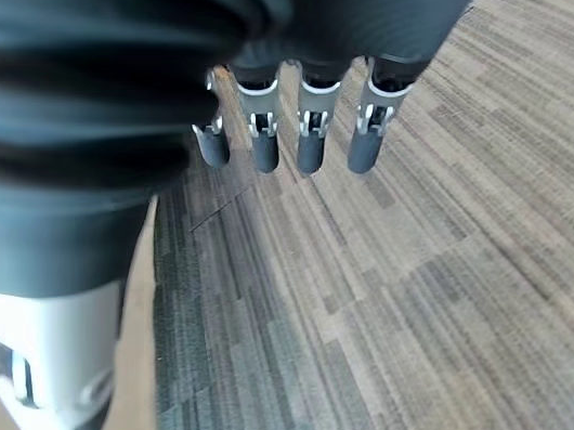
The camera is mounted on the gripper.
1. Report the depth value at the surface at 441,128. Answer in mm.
Approx. 661 millimeters
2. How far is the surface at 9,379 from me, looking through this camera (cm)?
Approx. 5.8 centimeters
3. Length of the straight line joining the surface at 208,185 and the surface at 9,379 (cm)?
Approx. 96.6 centimeters
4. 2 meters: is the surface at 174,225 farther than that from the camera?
No
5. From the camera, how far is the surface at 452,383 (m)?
Approx. 0.474 meters
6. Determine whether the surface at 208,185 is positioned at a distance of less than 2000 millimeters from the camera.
Yes
